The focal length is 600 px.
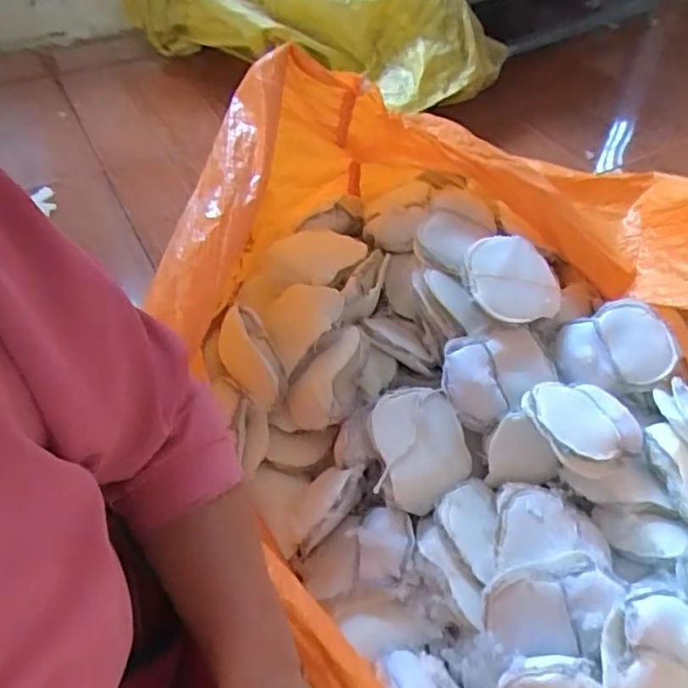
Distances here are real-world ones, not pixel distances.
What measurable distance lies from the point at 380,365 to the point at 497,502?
0.891 feet

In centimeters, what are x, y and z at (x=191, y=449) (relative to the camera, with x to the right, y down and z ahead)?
(-10.1, 7.0, 39.6)

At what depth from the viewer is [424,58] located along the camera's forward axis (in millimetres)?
1563

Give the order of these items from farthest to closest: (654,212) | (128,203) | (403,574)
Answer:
(128,203) > (654,212) > (403,574)

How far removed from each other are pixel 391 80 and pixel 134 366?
1.406 meters

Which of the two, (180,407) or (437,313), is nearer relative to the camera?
(180,407)

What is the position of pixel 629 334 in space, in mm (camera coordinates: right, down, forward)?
(449, -15, 944)

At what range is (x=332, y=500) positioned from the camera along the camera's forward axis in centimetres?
82.1

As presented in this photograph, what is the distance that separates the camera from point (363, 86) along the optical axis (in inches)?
36.28

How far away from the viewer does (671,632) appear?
2.205 ft

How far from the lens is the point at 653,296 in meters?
0.973

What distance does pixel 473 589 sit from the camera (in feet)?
2.550

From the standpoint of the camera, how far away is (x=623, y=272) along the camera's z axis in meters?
1.011

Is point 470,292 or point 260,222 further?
point 260,222

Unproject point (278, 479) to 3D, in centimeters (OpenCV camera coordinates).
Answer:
(-10.2, 21.1, 93.4)

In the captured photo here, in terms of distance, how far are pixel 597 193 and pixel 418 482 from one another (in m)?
0.635

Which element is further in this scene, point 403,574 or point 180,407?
point 403,574

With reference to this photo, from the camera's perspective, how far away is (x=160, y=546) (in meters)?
0.374

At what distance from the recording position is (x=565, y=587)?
72.9cm

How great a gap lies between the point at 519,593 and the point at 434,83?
1280 mm

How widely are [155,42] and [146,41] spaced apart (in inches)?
1.14

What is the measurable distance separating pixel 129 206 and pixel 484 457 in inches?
41.41

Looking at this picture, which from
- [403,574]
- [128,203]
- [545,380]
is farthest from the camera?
[128,203]
